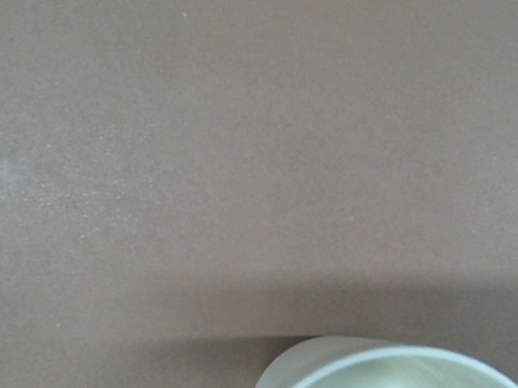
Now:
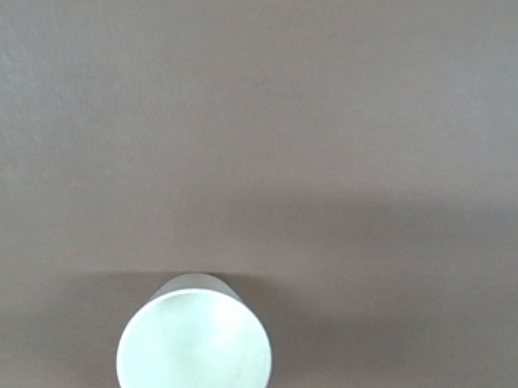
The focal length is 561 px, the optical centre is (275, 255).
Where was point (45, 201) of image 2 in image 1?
[65, 215]
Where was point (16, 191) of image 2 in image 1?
[16, 198]
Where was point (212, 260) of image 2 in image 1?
[359, 313]
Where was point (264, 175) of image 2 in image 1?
[445, 157]
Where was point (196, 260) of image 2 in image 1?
[331, 314]
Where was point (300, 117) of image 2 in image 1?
[501, 56]
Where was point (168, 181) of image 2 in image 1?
[277, 172]
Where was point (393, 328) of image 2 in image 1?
out of view
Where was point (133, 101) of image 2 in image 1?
[216, 39]
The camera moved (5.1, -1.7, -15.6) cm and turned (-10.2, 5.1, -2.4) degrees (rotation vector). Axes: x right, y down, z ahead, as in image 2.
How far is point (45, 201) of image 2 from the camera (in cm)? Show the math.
Same point in image 1: (65, 215)
Lens distortion: small
Without the rotation = (65, 215) rotated by (10.2, -5.1, 2.4) degrees = (2, 98)
Disparity in y = 98 - 201 = -103 px
Pixels from centre = 98 - 255 = -157 px
Depth = (focal length * move down - pixels from centre * move ahead) / disparity = (561 * (-1.7) - (-157) * (-15.6)) / (-103) = (-953.7 - 2449.2) / (-103) = -3402.9 / (-103) = 33.0 cm
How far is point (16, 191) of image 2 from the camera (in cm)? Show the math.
Same point in image 1: (16, 198)
Lens distortion: small
Without the rotation = (16, 198) rotated by (10.2, -5.1, 2.4) degrees = (-54, 76)
Disparity in y = 76 - 191 = -115 px
Pixels from centre = 76 - 255 = -179 px
Depth = (focal length * move down - pixels from centre * move ahead) / disparity = (561 * (-1.7) - (-179) * (-15.6)) / (-115) = (-953.7 - 2792.4) / (-115) = -3746.1 / (-115) = 32.6 cm
